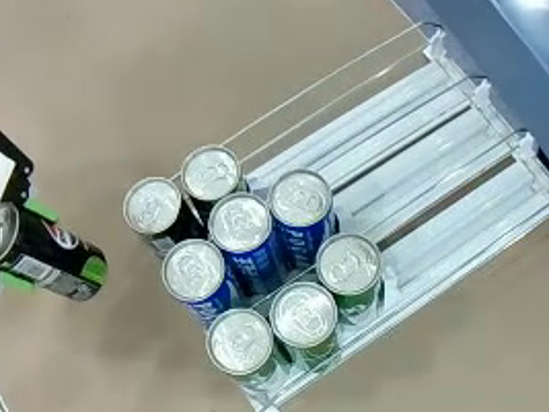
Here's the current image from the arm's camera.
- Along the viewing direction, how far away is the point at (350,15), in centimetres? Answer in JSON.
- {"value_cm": 82.9}
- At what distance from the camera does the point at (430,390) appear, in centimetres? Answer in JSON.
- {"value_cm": 66.5}
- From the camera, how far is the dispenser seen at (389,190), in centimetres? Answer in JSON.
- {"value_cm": 73.7}
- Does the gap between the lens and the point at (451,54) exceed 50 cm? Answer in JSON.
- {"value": true}
